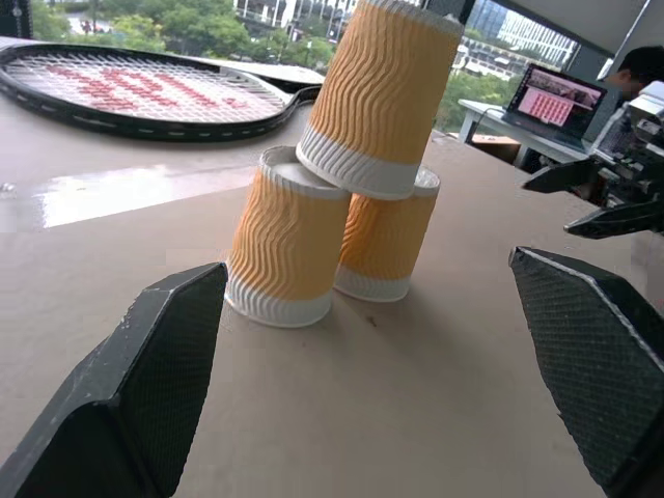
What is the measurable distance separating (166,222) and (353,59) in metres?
0.163

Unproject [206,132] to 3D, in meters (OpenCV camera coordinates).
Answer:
(-0.123, -0.113, 0.396)

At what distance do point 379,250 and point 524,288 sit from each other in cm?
15.9

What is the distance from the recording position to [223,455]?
0.508 feet

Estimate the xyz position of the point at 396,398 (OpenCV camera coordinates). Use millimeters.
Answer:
(31, 75, 205)

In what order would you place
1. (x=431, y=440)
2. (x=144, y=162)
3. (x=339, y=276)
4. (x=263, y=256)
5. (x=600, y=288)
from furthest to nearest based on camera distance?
1. (x=144, y=162)
2. (x=339, y=276)
3. (x=263, y=256)
4. (x=431, y=440)
5. (x=600, y=288)

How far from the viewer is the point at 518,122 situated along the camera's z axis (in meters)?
1.391

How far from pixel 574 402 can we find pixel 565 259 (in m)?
0.029

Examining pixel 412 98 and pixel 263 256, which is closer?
pixel 412 98

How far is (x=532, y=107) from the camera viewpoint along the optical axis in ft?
4.810

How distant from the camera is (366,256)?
259 mm

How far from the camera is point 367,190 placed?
0.206m

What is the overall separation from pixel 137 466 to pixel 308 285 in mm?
161

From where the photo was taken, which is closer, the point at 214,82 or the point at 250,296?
the point at 250,296

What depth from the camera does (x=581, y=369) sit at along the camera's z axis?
0.244ft

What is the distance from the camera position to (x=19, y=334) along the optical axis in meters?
0.172

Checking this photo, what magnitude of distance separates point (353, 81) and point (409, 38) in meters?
0.030

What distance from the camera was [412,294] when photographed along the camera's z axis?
291 mm

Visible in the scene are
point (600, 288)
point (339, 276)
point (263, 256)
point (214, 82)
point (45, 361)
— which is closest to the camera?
point (600, 288)

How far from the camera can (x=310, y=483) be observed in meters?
0.156

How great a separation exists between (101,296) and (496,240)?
13.56 inches

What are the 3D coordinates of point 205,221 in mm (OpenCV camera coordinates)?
(-91, -20, 291)
